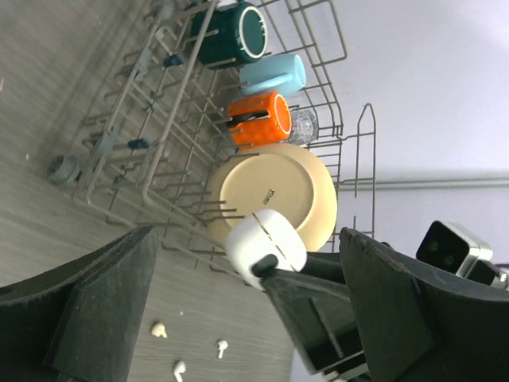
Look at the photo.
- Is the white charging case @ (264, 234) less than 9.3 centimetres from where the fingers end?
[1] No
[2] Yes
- 2
